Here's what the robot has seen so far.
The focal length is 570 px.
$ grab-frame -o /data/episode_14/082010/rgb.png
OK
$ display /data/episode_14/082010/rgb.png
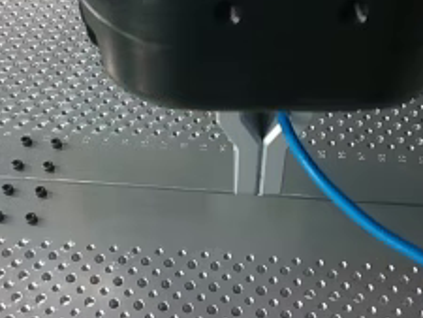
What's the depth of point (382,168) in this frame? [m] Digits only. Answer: 0.563
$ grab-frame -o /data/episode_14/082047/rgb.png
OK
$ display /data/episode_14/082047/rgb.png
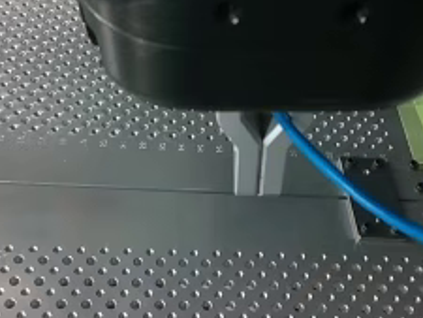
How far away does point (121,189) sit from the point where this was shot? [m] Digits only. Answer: 0.551
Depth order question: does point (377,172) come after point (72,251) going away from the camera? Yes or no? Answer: yes
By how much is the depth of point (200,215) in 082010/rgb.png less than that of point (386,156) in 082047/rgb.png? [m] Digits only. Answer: 0.097
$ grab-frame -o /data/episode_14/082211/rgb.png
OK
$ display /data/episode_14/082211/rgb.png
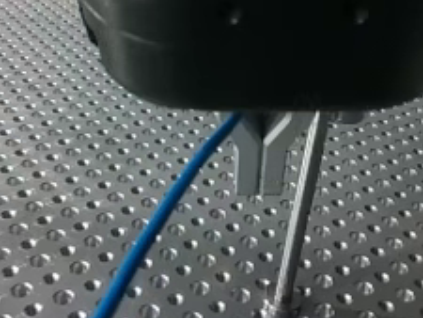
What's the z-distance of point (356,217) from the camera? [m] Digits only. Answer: 0.342
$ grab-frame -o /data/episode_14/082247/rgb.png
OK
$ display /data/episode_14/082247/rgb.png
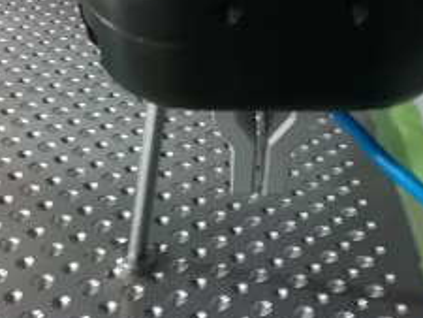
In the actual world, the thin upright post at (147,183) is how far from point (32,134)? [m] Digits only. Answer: 0.131
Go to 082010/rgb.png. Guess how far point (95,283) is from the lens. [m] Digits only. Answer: 0.483
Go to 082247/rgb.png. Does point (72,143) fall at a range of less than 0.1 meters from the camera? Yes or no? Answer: no
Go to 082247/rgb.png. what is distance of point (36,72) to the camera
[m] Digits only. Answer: 0.401
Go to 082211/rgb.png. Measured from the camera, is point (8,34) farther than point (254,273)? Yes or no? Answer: yes
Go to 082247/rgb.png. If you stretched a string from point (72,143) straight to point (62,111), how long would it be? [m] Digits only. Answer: 0.037
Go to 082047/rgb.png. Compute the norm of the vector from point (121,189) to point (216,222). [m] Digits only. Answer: 0.098
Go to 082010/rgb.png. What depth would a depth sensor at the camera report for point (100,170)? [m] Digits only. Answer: 0.556
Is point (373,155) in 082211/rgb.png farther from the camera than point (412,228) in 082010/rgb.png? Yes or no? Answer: no
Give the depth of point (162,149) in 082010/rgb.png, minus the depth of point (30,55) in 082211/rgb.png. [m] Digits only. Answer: 0.079
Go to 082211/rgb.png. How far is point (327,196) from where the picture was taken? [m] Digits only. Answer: 0.352
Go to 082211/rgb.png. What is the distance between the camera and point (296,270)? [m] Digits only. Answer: 0.258
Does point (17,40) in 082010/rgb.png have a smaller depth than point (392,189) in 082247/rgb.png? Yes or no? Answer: no
